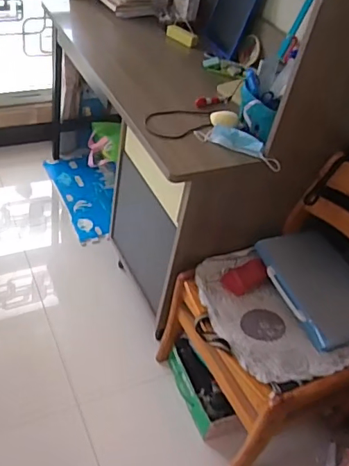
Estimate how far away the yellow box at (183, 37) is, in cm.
177.4
